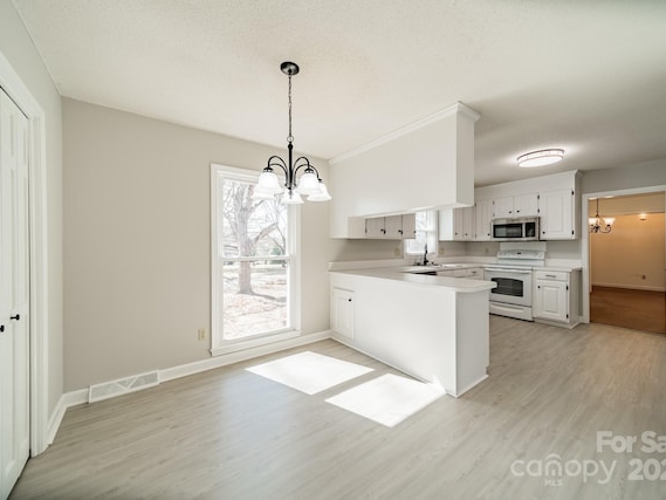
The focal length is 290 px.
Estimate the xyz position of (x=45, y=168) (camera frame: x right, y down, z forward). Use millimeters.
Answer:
(-1879, -535, 1942)

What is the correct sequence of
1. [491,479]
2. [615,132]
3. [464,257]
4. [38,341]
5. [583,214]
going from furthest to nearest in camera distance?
[464,257]
[583,214]
[615,132]
[38,341]
[491,479]

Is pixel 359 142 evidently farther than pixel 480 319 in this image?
Yes

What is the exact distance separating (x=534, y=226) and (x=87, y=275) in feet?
19.6

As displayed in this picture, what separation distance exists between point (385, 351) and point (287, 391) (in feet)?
3.74

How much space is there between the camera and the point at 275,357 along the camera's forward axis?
336cm

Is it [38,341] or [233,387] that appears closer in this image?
[38,341]

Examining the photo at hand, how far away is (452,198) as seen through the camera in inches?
98.1

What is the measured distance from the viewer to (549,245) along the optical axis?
16.4 ft

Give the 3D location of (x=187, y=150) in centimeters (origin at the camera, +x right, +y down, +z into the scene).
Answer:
(-147, -101, 297)

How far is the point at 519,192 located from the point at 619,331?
260cm

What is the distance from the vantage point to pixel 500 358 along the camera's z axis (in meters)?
3.18

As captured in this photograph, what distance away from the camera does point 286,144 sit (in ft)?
11.4

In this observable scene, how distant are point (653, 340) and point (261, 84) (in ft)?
18.5

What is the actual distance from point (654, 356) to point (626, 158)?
2.62m

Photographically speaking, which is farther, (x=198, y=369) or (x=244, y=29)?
(x=198, y=369)

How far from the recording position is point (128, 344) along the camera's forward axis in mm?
2667

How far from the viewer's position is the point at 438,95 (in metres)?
2.27

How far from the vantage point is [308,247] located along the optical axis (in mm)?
3841

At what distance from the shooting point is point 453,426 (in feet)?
6.60

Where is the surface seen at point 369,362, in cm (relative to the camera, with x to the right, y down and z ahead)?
(41, 125, 317)

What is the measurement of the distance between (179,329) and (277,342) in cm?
112

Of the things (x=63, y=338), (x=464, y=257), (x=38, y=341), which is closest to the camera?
(x=38, y=341)
